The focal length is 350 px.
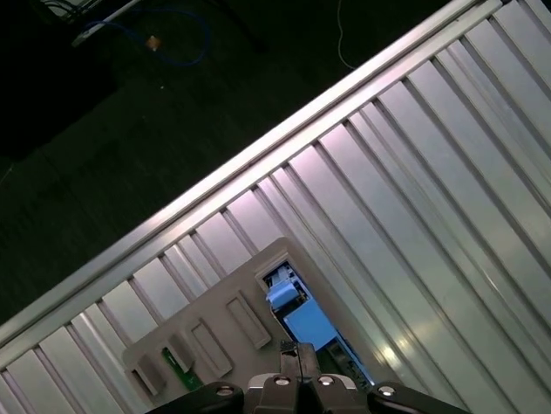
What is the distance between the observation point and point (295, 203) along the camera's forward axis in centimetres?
36.0

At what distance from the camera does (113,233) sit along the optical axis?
1.118 meters

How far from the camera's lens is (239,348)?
339mm

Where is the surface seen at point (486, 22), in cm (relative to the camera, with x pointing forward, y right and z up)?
(37.4, 22.9, 20.1)

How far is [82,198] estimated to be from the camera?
3.697 ft

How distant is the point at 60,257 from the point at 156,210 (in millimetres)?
350

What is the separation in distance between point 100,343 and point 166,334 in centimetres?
7.0

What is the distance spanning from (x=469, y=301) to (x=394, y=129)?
0.645 feet

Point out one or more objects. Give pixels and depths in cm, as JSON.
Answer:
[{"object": "disk", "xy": [302, 319], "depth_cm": 19.9}]

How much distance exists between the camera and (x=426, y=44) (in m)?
0.372

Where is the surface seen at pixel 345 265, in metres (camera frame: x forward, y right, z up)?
(0.356, 0.072, -0.060)

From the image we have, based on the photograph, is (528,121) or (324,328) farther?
(528,121)

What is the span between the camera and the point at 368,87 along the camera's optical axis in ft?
1.206

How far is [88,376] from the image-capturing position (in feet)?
1.128

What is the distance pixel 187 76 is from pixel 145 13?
0.879 feet

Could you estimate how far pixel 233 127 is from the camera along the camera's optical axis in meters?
1.150

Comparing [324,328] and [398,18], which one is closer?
[324,328]

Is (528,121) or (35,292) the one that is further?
(35,292)
